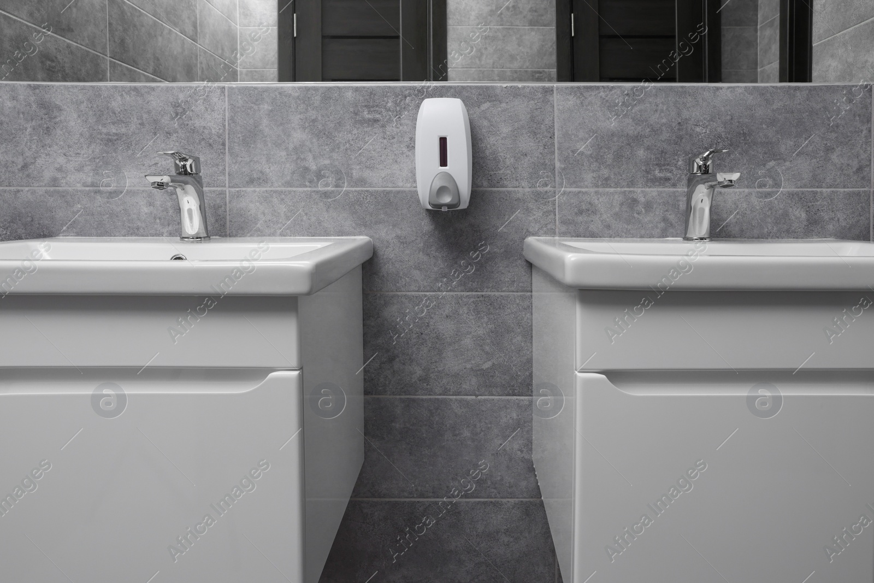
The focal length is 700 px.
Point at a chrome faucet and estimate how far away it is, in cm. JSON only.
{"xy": [703, 194], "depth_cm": 122.1}
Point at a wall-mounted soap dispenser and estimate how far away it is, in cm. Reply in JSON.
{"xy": [443, 154], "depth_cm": 121.0}
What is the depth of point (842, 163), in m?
1.289
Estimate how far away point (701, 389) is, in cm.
87.1
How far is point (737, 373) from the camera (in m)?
0.869
